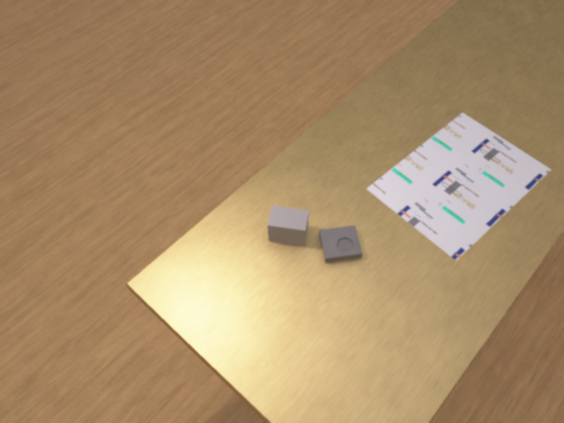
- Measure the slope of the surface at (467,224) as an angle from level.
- About 0°.
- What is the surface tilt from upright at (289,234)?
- About 0°.
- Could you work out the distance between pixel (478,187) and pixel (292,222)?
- About 0.375 metres.
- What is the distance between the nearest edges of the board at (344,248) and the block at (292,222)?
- About 0.021 metres.
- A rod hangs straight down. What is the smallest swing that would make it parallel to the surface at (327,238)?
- About 90°.
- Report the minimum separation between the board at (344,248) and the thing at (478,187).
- About 0.084 metres.
